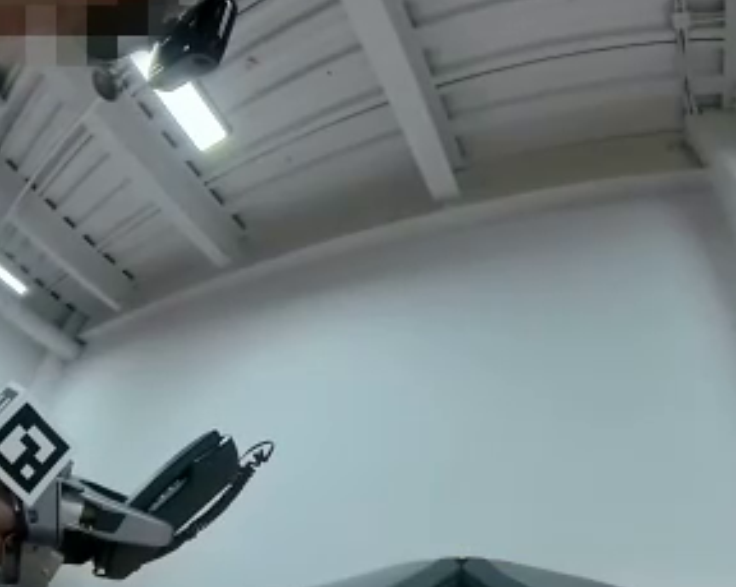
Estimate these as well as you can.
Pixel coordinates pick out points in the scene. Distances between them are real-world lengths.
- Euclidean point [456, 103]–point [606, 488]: 1.92 m
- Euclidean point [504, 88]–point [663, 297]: 1.29 m
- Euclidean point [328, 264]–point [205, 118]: 1.04 m
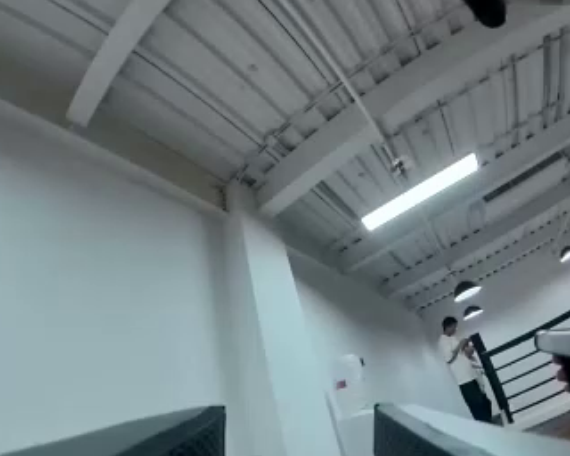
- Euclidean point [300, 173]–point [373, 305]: 2.83 m
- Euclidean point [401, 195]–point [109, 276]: 2.24 m
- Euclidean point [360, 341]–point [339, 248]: 1.30 m
